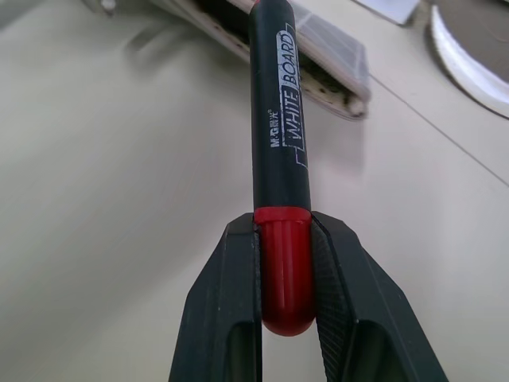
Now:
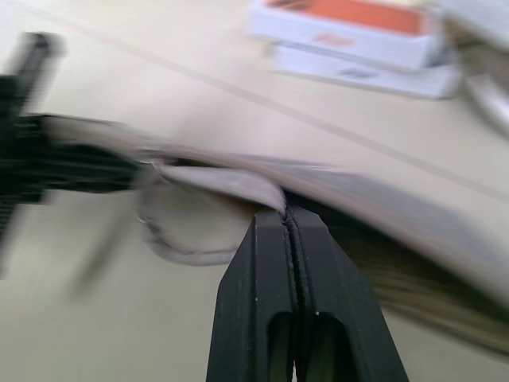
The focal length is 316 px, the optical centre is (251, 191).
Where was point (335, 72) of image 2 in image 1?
out of view
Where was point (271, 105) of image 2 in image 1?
out of view
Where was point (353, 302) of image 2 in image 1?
on the gripper
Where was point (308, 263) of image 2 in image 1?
on the gripper
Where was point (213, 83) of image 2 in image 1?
out of view
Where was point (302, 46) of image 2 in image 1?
out of view
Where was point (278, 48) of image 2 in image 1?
out of view
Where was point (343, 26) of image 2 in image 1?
out of view
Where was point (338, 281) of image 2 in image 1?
on the gripper
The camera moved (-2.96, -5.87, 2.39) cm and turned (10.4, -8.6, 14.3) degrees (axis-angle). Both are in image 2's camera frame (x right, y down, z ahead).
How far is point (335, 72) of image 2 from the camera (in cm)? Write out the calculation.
In image 1: out of view, so can't triangulate
Depth by eye: about 32.1 cm
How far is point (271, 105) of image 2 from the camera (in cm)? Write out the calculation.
In image 1: out of view, so can't triangulate
Depth by eye: about 29.6 cm
